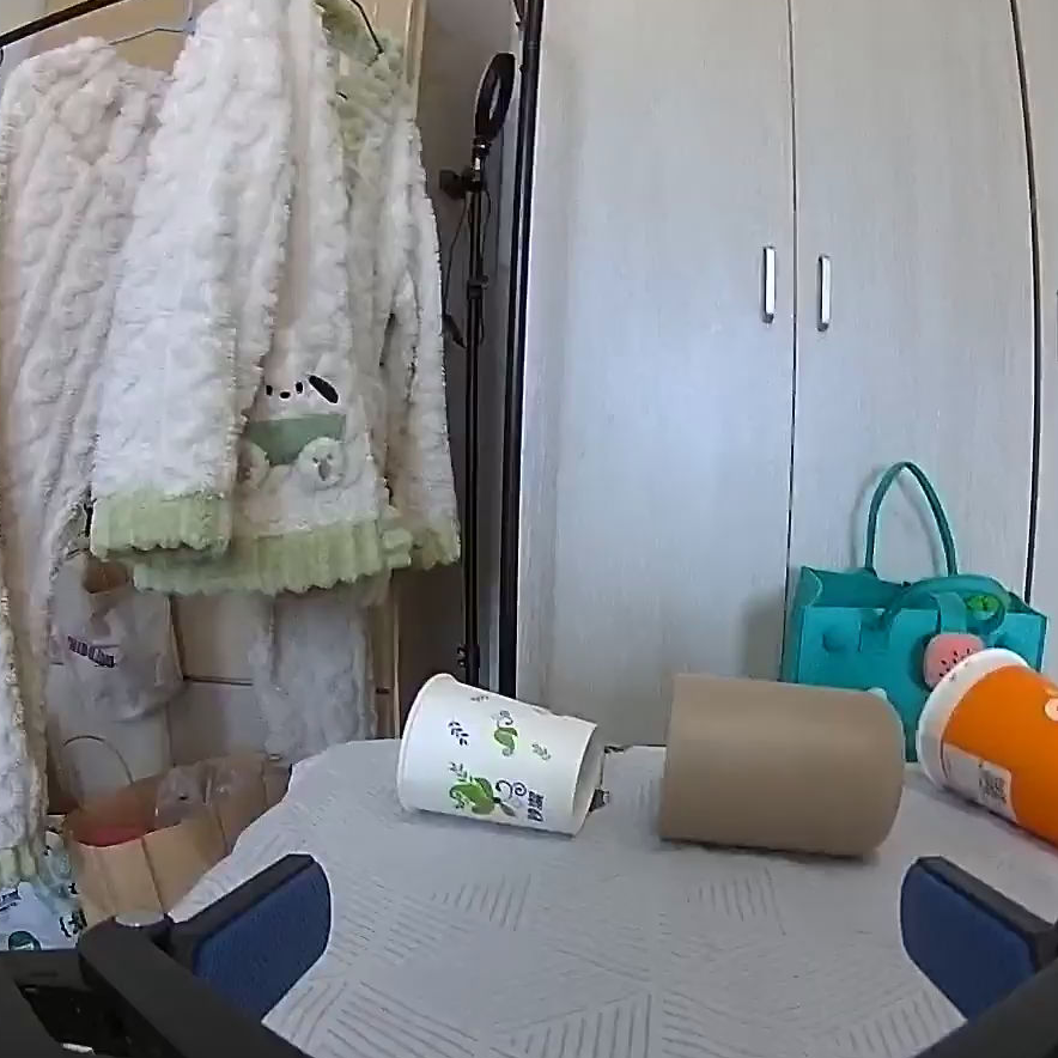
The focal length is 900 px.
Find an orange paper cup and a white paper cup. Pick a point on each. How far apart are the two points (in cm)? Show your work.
Orange paper cup: pixel (1003, 740), depth ≈ 41.6 cm
White paper cup: pixel (485, 755), depth ≈ 38.9 cm
Gap in the image plane ≈ 25.2 cm
Depth gap = 41.6 - 38.9 = 2.7 cm
Total distance = √(gap in the image plane² + depth gap²) = √(25.2² + 2.7²) = 25.3 cm
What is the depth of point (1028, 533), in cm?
111.9
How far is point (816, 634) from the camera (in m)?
0.937
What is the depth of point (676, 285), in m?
1.044
